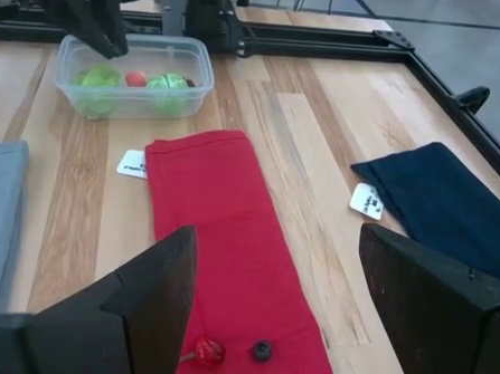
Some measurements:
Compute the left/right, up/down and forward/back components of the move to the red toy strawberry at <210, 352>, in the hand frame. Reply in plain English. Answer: To touch the red toy strawberry at <210, 352>, the robot must shift its gripper 3.4 centimetres to the left, 14.7 centimetres down and 9.4 centimetres forward.
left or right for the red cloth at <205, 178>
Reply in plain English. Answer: Measured against the claw, the red cloth lies left.
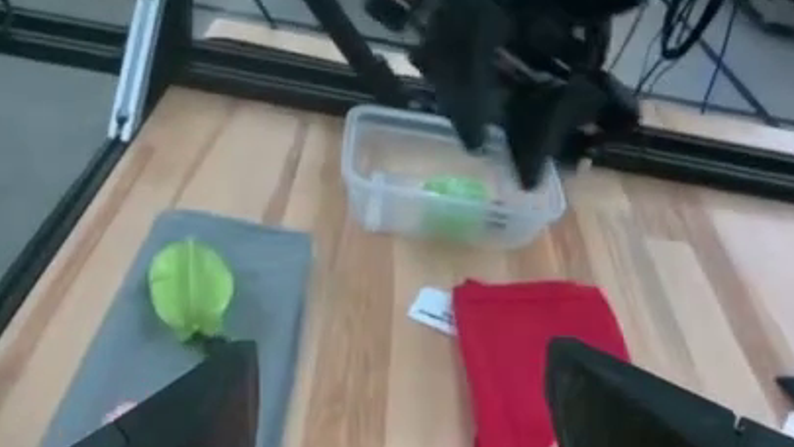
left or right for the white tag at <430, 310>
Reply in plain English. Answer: Measured against the claw, the white tag at <430, 310> lies right.
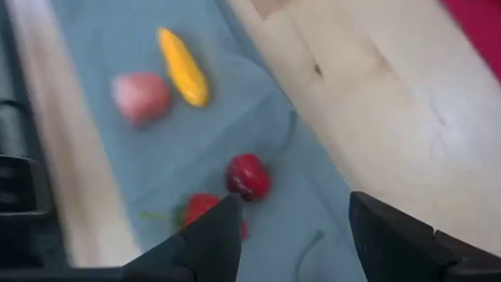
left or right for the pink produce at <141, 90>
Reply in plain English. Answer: Measured against the claw, the pink produce at <141, 90> lies left.
